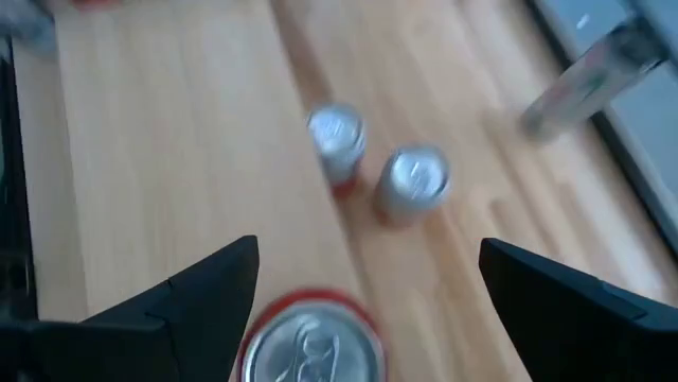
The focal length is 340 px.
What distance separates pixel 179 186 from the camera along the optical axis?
278 mm

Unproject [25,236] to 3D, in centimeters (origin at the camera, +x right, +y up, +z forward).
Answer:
(-38.1, -5.5, 40.4)

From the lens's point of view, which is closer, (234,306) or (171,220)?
(234,306)

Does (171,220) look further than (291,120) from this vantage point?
No

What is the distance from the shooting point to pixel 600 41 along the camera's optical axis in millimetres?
331

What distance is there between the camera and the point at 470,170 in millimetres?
448

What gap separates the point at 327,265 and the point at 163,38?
257 millimetres

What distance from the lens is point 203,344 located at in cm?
7.2

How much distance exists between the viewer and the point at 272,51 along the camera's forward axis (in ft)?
1.033

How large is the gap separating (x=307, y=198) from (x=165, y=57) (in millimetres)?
187

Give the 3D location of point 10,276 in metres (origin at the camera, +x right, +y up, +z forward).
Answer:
(-0.359, -0.092, 0.363)

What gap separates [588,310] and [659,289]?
488 millimetres

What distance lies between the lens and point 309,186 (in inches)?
11.08

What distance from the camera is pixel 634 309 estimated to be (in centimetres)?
6.3

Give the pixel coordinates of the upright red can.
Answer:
(308, 345)

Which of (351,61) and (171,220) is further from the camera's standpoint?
(351,61)

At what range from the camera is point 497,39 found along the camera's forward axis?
1.655ft

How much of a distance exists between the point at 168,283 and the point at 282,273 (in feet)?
0.638
